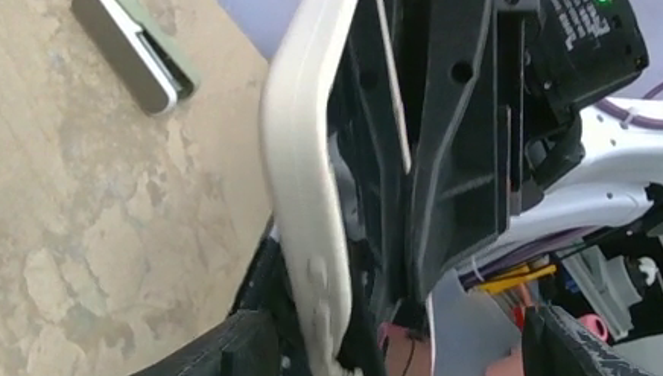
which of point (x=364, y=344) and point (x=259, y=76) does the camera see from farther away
Point (x=259, y=76).
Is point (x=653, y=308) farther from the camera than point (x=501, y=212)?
Yes.
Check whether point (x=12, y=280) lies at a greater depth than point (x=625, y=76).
Yes.
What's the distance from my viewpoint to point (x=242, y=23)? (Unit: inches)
29.7 in.
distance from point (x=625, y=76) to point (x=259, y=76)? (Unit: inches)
18.3 in.
